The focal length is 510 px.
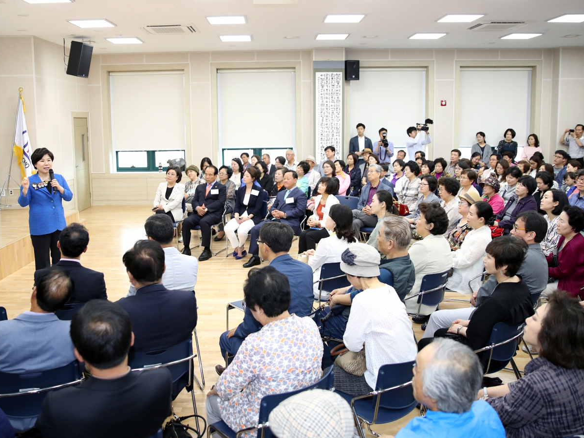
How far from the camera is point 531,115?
43.8 feet

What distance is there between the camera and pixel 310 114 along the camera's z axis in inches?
500

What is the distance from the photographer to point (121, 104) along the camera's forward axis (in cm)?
1263

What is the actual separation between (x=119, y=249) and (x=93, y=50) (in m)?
5.96

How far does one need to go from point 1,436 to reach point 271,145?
454 inches

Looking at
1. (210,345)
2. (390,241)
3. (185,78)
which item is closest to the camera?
(390,241)

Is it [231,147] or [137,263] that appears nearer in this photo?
[137,263]

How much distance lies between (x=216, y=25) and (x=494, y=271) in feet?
25.3

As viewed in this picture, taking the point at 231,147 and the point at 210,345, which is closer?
the point at 210,345

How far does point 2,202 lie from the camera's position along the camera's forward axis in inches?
385

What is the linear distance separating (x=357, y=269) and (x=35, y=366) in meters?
1.69

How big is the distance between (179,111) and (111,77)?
1.89 meters

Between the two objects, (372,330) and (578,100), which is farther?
(578,100)

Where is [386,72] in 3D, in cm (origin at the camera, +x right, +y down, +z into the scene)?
(235, -365, 1295)

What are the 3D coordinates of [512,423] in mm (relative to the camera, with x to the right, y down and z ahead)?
(873, 812, 2089)

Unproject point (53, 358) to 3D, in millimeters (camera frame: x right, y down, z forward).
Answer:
(-1151, 674, 2424)

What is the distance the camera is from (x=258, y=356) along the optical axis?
2150mm

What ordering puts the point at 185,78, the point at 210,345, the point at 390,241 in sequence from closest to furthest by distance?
the point at 390,241 < the point at 210,345 < the point at 185,78

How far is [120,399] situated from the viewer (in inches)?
69.0

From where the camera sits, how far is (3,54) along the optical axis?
9.57m

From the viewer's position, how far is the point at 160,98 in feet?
41.4

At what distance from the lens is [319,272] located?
444 centimetres

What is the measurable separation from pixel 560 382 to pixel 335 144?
10.9m
